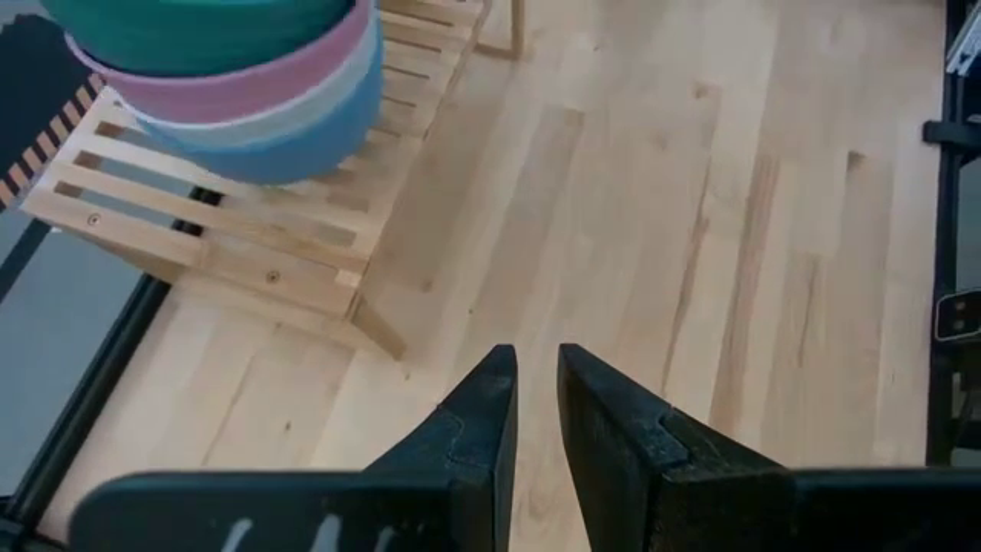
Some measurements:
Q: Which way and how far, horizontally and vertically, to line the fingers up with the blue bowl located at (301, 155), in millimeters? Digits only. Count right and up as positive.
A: (-118, +27)
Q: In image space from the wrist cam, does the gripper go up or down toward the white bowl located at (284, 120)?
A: up
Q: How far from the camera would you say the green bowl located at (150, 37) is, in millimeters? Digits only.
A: 199
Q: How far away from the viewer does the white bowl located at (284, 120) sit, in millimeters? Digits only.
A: 242
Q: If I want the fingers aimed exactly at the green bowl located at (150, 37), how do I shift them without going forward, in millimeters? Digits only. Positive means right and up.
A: (-150, +80)
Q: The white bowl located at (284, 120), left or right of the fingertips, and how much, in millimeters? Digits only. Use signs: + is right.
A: -114
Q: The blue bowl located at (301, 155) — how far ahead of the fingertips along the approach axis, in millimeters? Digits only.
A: 184
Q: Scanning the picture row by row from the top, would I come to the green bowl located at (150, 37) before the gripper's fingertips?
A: yes
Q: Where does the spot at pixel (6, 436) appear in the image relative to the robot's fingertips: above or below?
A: below
